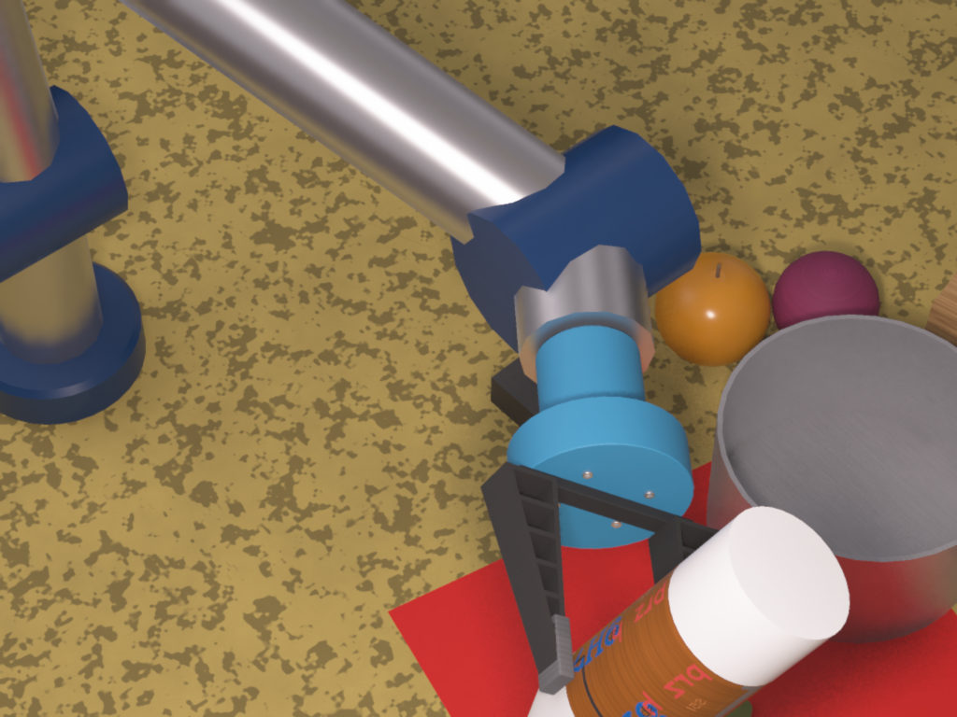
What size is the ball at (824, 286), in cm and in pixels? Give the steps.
Physical size ≈ 6.2 cm
Edges: (773, 294), (873, 279)
Size in pixels = √((873 - 773)² + (294 - 279)²) = 101 px
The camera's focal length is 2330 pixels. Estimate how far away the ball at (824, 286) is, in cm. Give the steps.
Depth = focal length · physical size / size in pixels = 2330 · 6.2 / 101 = 143.0 cm
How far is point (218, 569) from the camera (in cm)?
137.8
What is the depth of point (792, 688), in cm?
133.5
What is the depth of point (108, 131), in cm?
158.0
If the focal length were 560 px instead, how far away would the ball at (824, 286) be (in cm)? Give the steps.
Depth = focal length · physical size / size in pixels = 560 · 6.2 / 101 = 34.4 cm
